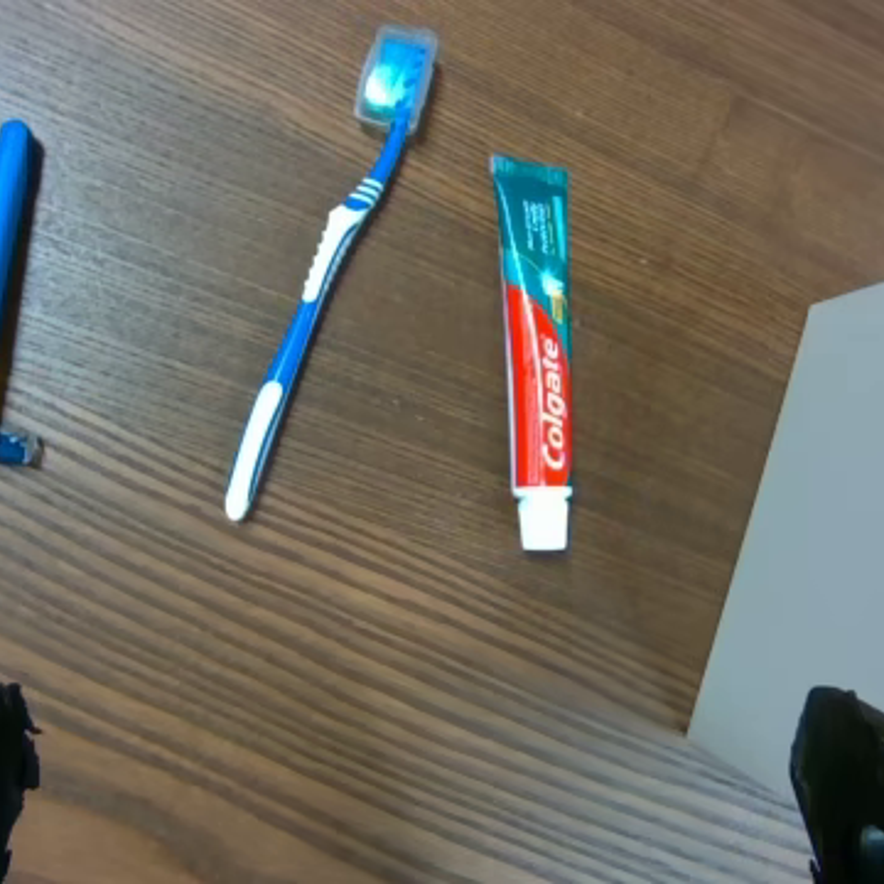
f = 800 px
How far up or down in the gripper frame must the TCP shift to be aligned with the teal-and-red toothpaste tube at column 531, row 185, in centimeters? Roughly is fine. 3cm up
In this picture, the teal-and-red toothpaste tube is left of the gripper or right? right
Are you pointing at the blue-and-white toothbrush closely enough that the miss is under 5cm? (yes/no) no
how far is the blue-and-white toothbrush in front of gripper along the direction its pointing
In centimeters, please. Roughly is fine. 24cm
